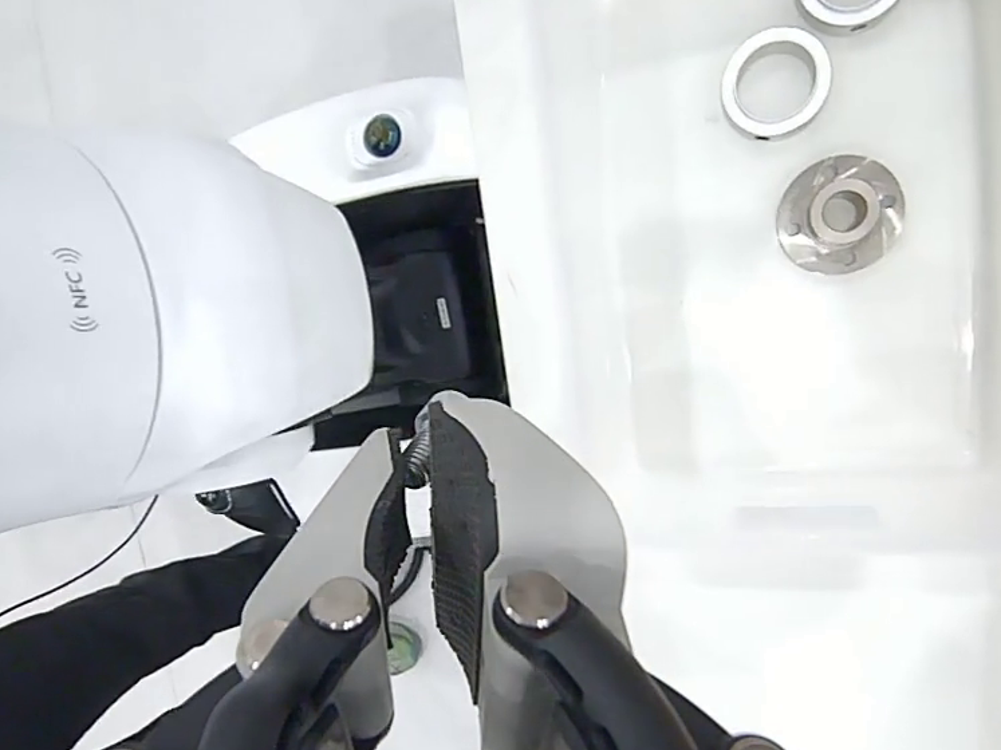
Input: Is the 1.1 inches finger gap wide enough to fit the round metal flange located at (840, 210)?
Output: No.
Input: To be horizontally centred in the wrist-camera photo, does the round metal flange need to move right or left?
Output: Left.
